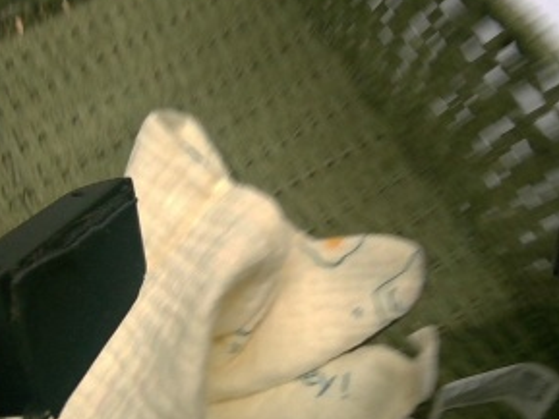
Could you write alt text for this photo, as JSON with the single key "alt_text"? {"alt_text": "A crumpled cream cloth with small blue and orange markings beside a dark gripper finger, against a green woven-looking surface."}
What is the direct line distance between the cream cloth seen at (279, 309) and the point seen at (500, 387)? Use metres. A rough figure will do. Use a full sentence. The estimated distance from the point seen at (500, 387) to the cream cloth seen at (279, 309) is 0.11 m.
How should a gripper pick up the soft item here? Pinch a raised fold gently
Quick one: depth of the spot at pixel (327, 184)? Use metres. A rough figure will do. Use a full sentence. The spot at pixel (327, 184) is at a depth of 0.22 m.
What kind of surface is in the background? It is a green, woven-looking surface with rows of small holes or gaps.
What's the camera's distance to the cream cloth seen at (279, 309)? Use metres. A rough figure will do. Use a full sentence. The cream cloth seen at (279, 309) is at a depth of 0.20 m.
